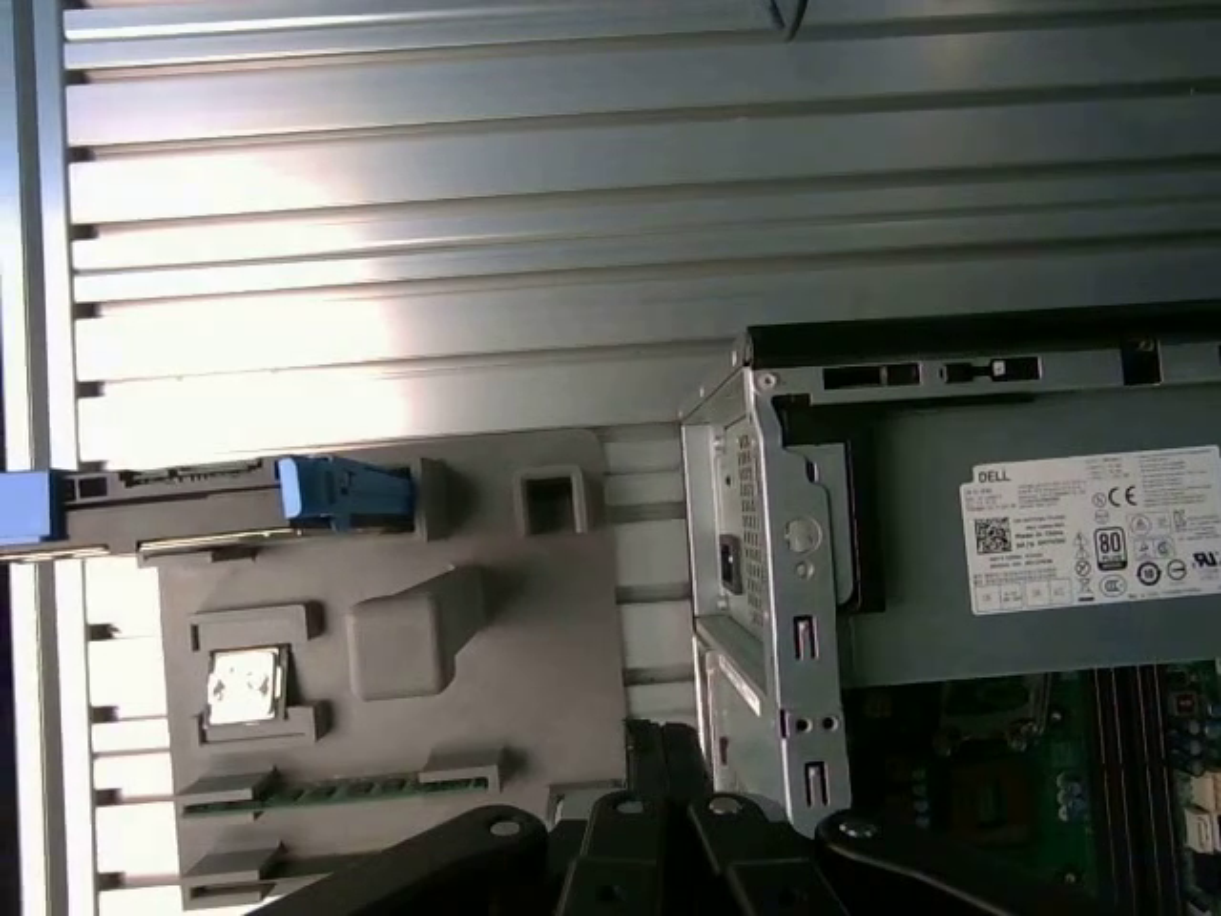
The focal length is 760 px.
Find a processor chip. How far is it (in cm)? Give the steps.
Position in the image: (248, 676)
Edges: (206, 686), (283, 686)
Apparent span = 283 - 206 = 77 px
Physical span ≈ 3.5 cm
Depth = focal length * physical span / apparent span = 760 * 3.5 / 77 = 34.5 cm
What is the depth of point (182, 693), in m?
0.359
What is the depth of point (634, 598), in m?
0.371
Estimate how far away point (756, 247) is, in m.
0.380
